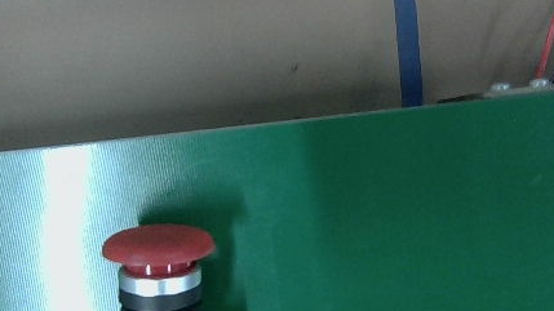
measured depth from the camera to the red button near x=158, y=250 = 21 centimeters.
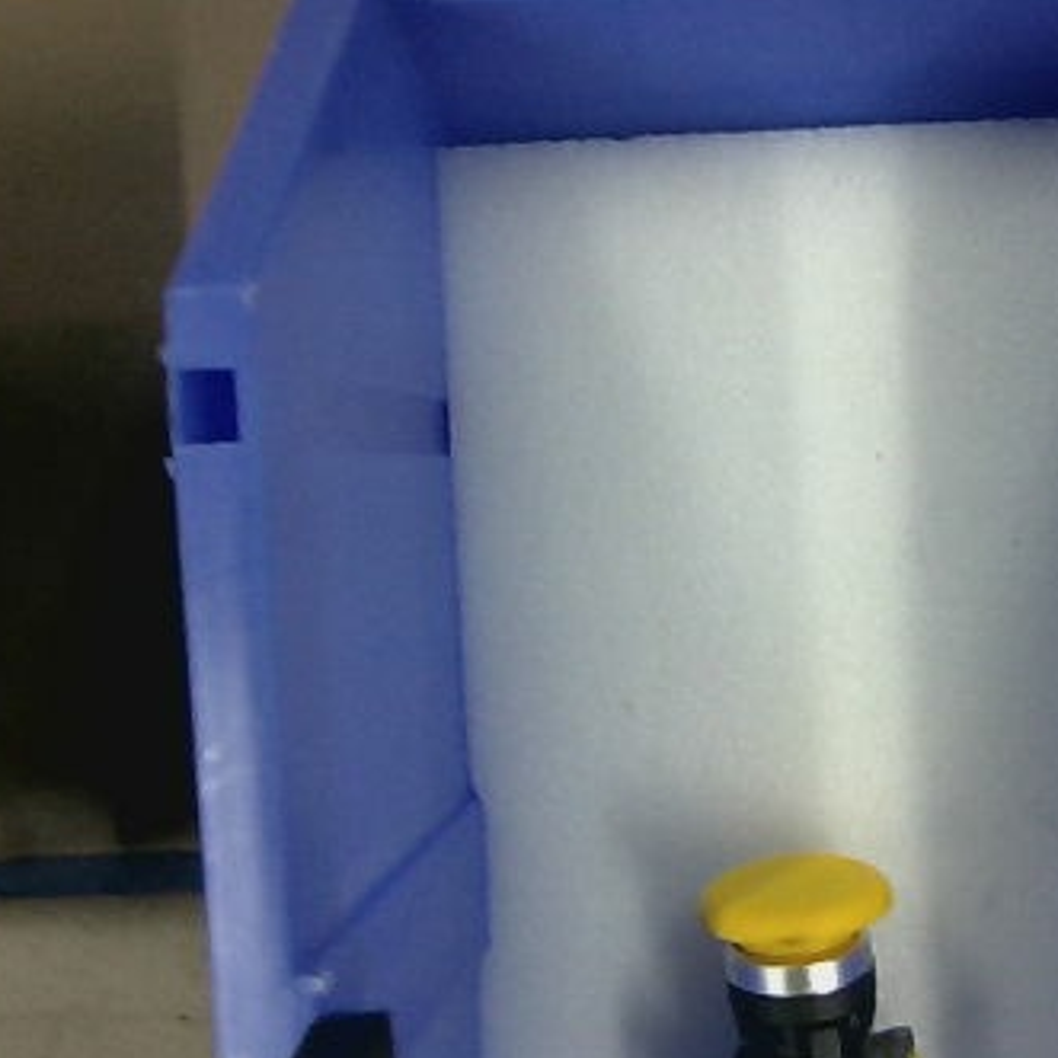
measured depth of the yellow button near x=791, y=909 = 28 centimeters.
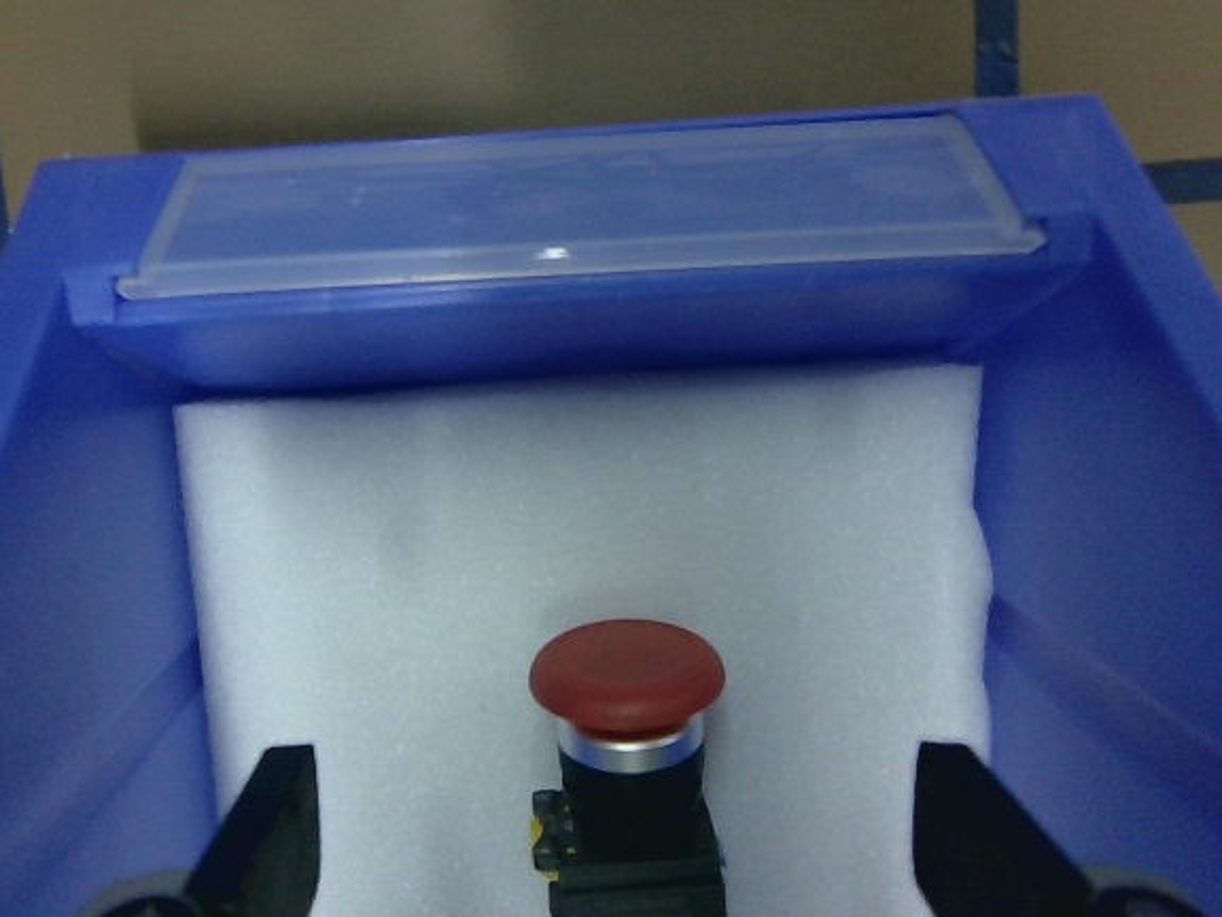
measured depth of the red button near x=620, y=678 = 18 centimeters.
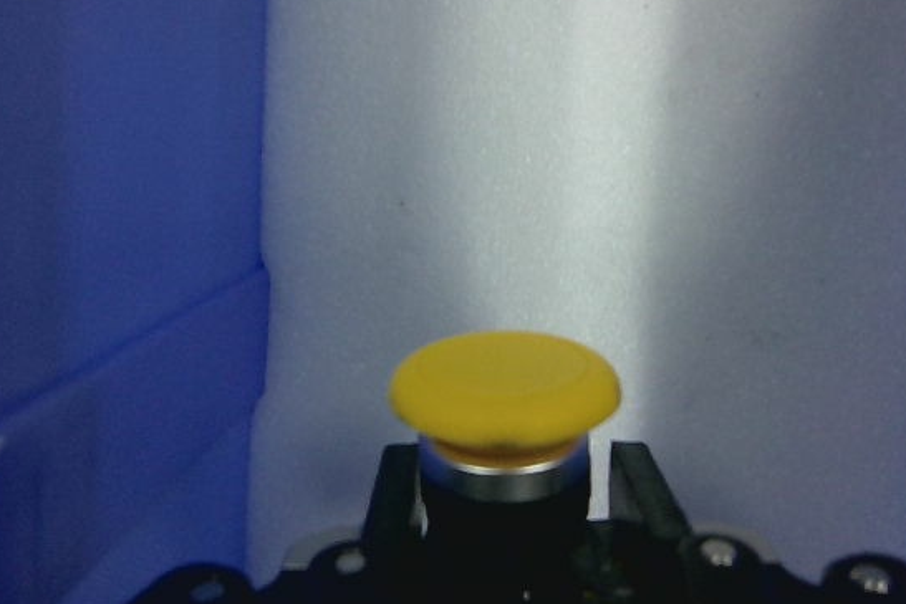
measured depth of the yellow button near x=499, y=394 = 14 centimeters.
